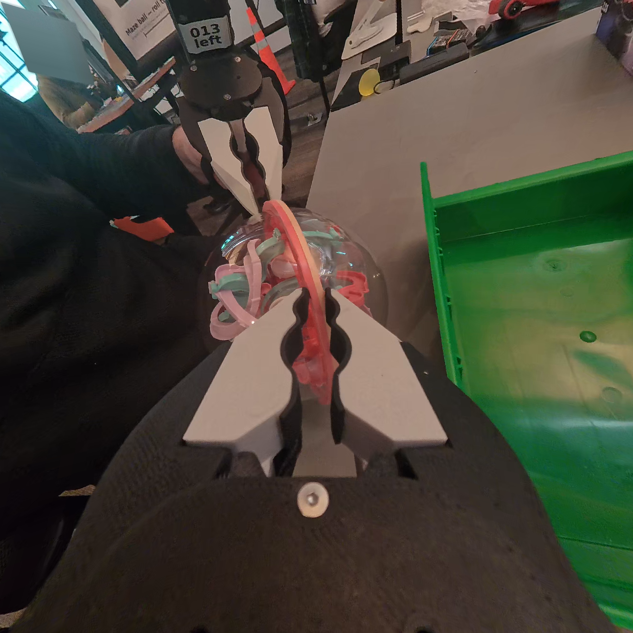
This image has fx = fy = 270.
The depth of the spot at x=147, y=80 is 204.5cm.
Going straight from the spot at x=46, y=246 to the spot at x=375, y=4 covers 102.9cm.
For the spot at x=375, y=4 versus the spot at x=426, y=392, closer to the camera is the spot at x=426, y=392.
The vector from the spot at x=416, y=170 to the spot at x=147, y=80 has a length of 271.8cm.
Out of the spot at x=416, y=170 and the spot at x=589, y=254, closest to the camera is the spot at x=589, y=254.
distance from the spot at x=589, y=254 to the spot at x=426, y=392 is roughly 27.9cm
